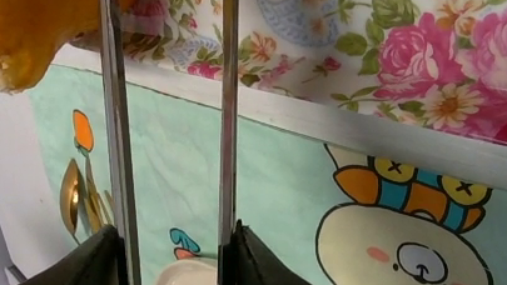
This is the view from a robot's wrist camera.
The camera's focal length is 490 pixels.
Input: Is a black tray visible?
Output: No
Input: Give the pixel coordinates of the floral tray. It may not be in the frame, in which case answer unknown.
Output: 448,61
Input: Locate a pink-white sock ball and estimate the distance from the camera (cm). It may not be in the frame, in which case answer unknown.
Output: unknown
